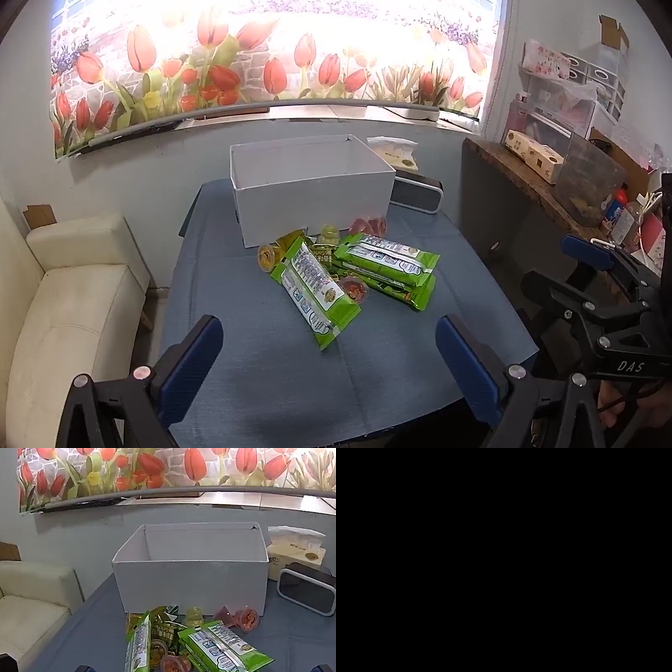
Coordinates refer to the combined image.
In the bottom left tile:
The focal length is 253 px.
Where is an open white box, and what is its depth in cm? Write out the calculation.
Pixel: (192, 574)
Edge pixels: (112, 566), (268, 569)
Span in the image = sqrt((268 - 112)^2 + (569 - 566)^2) = 156 px
True span ≈ 28.1 cm
Distance from the camera = focal length * true span / span in the image = 253 * 28.1 / 156 = 45.6 cm
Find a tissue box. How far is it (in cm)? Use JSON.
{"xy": [296, 554], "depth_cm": 52.9}
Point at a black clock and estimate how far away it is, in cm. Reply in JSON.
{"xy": [311, 593], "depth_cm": 47.1}
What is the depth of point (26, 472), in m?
0.704
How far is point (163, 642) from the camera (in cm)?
39.8
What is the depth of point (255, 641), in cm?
42.9
